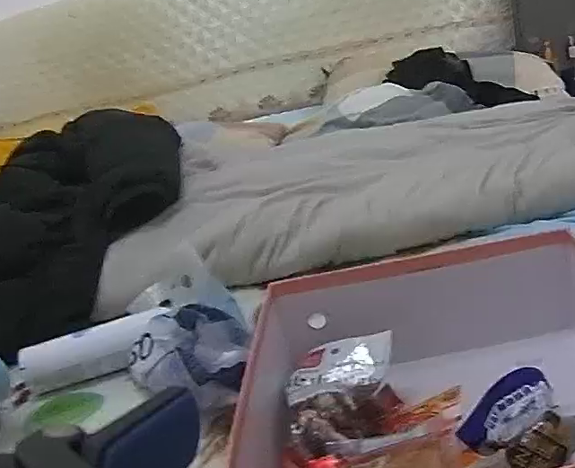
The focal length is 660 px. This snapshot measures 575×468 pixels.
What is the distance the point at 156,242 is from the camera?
3.216 feet

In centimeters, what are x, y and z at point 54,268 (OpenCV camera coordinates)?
(-35.4, 5.0, 96.1)

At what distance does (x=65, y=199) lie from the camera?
107.6 centimetres

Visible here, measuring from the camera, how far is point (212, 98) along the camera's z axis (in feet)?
7.117

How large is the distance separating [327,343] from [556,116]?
2.604 feet

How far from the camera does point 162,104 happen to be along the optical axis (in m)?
2.172

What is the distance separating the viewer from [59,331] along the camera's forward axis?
2.970ft

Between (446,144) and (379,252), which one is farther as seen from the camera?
(446,144)

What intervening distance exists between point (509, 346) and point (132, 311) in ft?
1.640

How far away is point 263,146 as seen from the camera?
1404mm

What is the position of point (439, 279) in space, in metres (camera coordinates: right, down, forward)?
(0.153, 0.046, 0.656)

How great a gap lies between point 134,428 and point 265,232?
2.852 ft

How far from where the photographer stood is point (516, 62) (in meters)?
1.795

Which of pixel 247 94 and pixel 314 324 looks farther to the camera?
pixel 247 94

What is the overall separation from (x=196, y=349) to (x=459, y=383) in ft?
0.878

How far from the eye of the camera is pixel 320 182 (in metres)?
1.078

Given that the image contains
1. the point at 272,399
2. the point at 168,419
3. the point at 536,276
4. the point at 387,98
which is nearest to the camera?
the point at 168,419

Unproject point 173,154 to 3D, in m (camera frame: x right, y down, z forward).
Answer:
(-0.190, -0.130, 1.088)

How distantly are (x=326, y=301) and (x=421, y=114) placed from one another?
2.924 ft

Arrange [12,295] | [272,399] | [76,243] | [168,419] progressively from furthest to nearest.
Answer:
1. [76,243]
2. [12,295]
3. [272,399]
4. [168,419]

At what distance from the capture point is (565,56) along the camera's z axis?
2.126 m

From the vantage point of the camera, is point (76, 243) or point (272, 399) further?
point (76, 243)

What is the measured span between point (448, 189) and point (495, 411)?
521 mm
